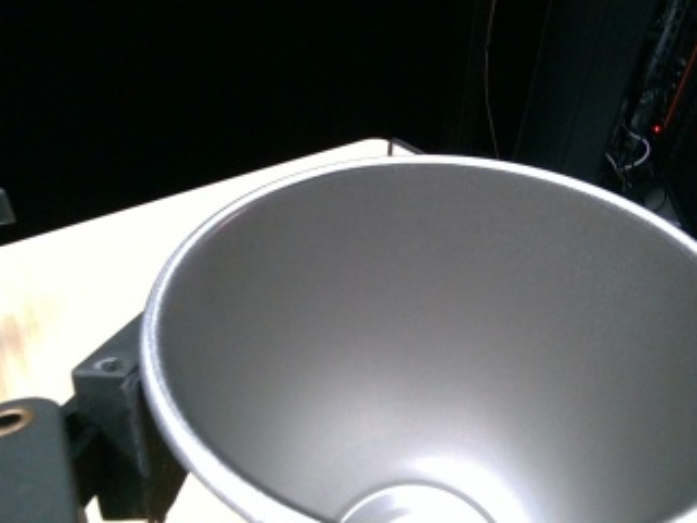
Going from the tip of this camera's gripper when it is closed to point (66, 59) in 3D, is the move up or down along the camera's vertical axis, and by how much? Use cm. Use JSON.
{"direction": "up", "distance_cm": 38.1}

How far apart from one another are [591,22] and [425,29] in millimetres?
464

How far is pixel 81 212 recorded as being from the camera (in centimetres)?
103.6

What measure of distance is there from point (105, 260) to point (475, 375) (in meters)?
0.399

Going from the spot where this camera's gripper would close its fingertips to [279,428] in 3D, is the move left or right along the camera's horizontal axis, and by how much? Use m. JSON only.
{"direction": "left", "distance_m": 0.030}

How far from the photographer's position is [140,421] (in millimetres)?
62

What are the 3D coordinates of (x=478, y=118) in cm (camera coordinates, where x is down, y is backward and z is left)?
(-48.2, -157.0, -43.9)

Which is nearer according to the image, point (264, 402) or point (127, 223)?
point (264, 402)

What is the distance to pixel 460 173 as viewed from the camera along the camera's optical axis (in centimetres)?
8.8

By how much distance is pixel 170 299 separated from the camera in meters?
0.066

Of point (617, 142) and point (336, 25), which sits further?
point (617, 142)

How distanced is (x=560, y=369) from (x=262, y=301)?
61 mm

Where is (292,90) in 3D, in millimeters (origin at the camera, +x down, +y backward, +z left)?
(-437, -1221, 140)

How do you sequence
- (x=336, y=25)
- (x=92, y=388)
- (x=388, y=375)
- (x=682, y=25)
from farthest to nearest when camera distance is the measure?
(x=682, y=25) → (x=336, y=25) → (x=388, y=375) → (x=92, y=388)

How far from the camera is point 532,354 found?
97mm

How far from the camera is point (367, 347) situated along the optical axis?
107 millimetres

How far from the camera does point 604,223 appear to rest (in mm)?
79

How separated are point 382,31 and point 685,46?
39.93 inches

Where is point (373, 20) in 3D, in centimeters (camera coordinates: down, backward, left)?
(-65.5, -128.2, -7.0)

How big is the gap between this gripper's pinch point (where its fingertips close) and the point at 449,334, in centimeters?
1.2

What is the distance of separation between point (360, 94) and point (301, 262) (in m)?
1.364

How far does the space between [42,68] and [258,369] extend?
3.380 ft

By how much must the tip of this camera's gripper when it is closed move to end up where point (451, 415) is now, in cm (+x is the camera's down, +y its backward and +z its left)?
(3.0, -0.4, -0.9)

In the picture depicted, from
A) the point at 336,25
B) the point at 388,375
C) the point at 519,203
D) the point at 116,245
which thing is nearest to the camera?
the point at 519,203

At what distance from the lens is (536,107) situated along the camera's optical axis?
1438mm

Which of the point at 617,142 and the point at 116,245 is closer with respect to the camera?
the point at 116,245

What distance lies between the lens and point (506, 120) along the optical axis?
1518mm
